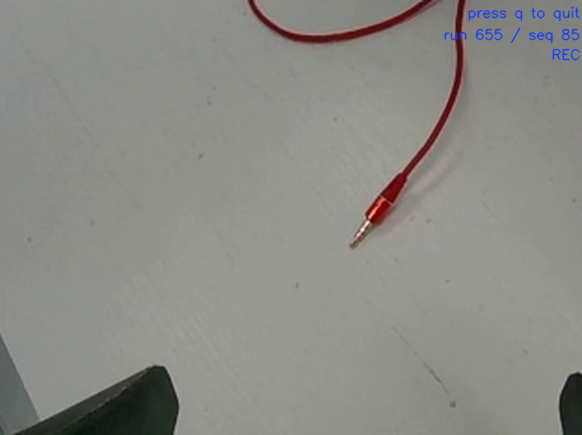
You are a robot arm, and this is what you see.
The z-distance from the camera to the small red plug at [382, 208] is 32.3 centimetres.
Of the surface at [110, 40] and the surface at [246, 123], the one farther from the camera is the surface at [110, 40].
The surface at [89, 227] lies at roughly 39.2 centimetres from the camera.
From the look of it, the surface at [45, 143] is 43.4 centimetres from the camera.
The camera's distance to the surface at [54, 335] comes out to 36.9 centimetres.
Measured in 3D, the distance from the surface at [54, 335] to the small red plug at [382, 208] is 17.3 centimetres.
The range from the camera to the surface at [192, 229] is 36.5 centimetres.
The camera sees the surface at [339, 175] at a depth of 34.5 centimetres.
